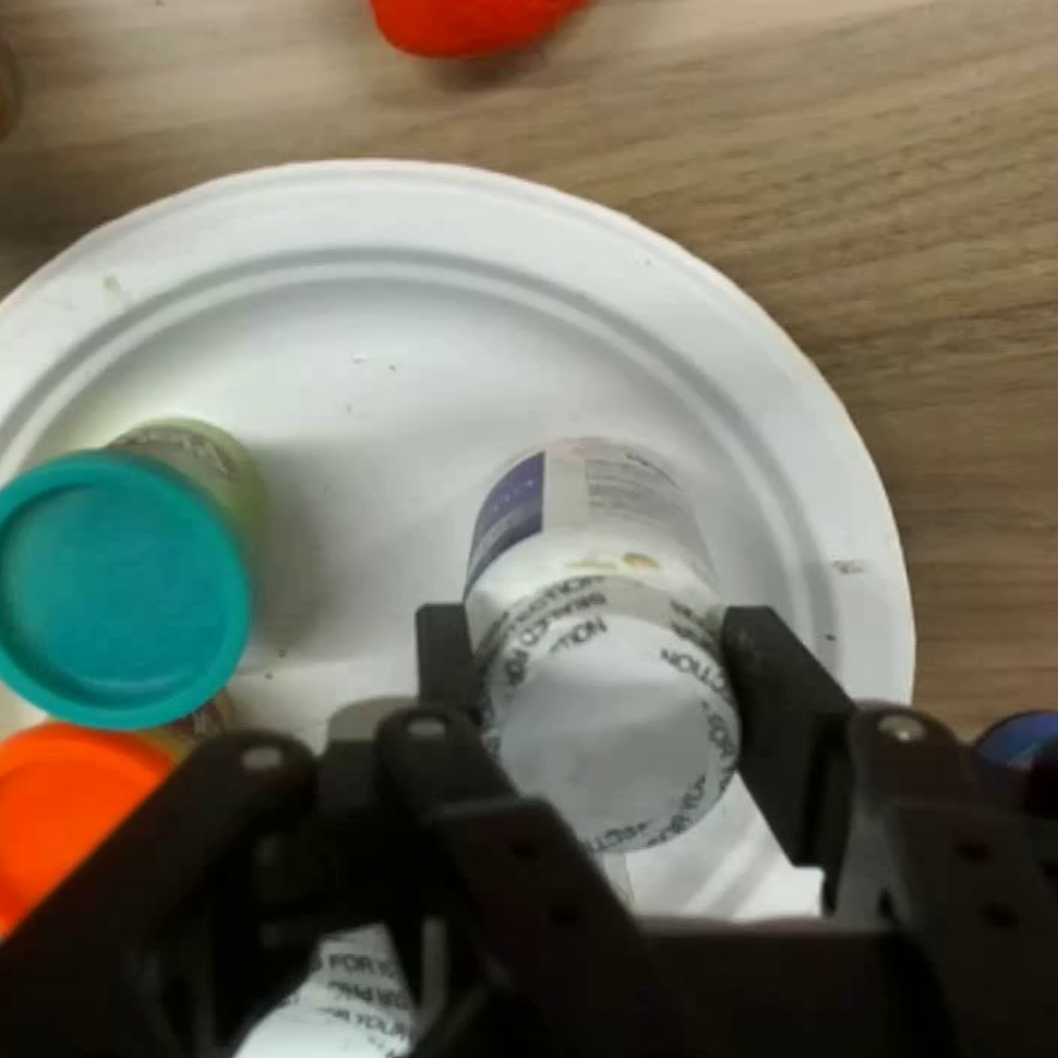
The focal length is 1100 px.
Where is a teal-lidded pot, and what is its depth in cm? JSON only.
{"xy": [107, 586], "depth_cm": 19.1}
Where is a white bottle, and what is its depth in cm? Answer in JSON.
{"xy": [606, 639], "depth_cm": 15.3}
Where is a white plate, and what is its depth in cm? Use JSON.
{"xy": [367, 355], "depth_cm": 22.4}
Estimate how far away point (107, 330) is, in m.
0.210
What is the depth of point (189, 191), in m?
0.198
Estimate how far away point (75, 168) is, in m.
0.218
